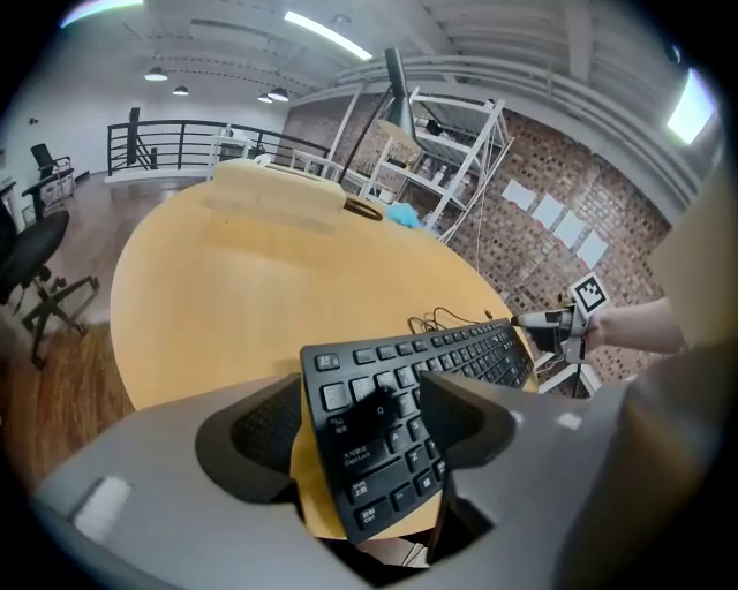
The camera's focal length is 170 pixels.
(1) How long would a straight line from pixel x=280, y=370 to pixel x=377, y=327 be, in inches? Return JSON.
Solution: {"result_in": 4.3}
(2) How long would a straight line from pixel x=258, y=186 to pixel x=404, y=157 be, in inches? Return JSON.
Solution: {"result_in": 102.8}
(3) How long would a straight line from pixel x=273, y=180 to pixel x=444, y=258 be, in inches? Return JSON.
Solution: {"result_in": 21.7}
